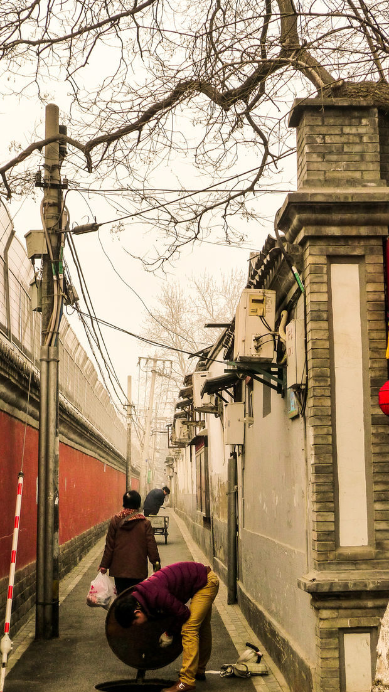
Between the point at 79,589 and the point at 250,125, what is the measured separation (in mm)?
8624

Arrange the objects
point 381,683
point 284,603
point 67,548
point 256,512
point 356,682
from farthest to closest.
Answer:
point 67,548 → point 256,512 → point 284,603 → point 356,682 → point 381,683

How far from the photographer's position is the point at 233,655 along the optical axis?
8391 millimetres

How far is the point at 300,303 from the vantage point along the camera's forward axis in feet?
22.3

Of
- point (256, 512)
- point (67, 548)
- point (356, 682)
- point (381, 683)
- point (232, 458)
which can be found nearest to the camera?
point (381, 683)

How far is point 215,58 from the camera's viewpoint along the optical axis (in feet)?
22.3

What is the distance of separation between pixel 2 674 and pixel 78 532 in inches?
449

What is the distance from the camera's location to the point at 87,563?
17125 mm

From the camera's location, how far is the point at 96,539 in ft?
76.2

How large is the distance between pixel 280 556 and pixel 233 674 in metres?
1.22

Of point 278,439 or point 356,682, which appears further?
point 278,439

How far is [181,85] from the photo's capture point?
24.3 feet

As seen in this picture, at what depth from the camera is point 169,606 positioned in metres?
6.69

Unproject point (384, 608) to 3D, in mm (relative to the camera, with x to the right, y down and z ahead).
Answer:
(1480, 2045, 5939)

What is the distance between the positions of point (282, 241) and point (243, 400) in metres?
5.35

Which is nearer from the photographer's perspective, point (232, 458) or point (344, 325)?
point (344, 325)

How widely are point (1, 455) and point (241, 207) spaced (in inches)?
159

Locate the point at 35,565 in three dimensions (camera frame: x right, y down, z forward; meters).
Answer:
(-2.30, 3.18, 10.96)

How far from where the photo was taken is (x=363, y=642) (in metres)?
5.95

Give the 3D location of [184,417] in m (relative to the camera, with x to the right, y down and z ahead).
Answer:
(-0.40, 2.75, 29.14)

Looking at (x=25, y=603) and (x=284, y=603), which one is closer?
(x=284, y=603)

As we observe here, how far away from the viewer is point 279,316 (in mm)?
7974

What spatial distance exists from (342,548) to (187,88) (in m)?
4.47
